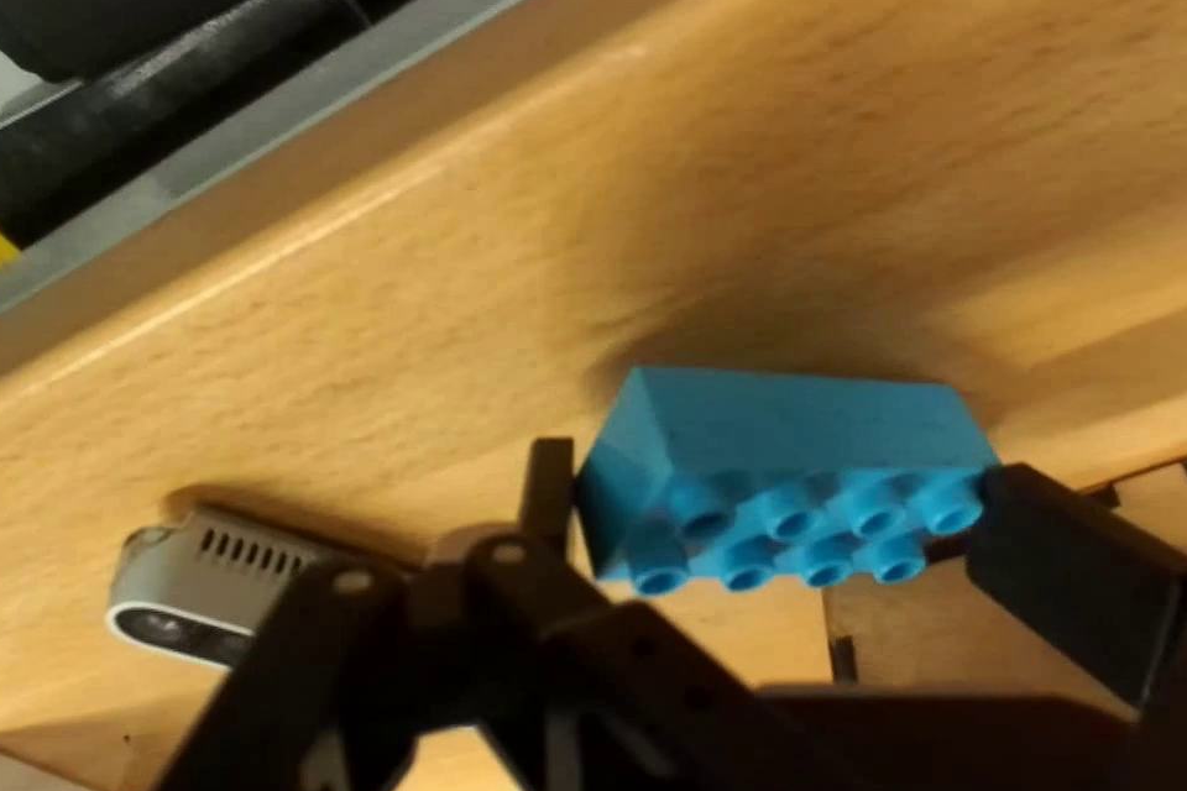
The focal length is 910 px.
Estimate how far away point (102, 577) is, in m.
0.214
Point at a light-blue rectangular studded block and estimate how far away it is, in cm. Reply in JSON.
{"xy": [761, 476], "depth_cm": 13.3}
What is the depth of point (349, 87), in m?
0.168
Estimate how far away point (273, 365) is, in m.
0.161
